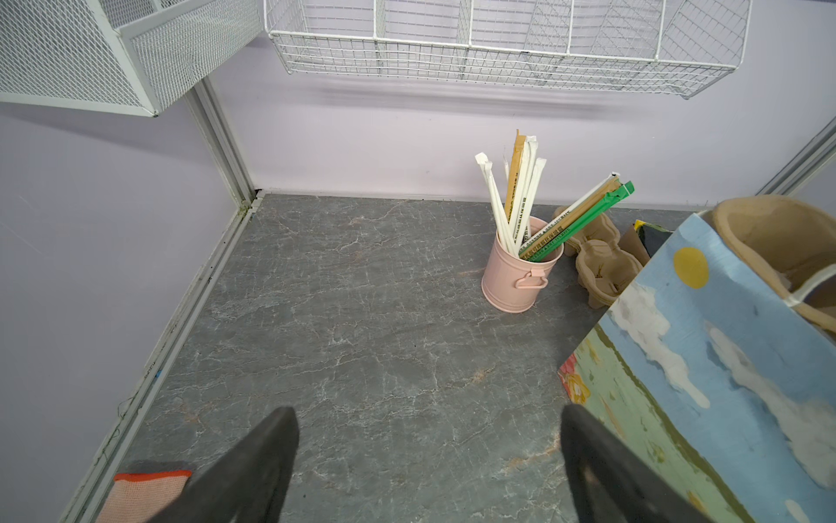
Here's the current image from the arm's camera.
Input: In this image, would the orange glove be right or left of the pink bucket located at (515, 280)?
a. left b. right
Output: a
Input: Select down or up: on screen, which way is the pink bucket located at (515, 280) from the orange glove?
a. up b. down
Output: a
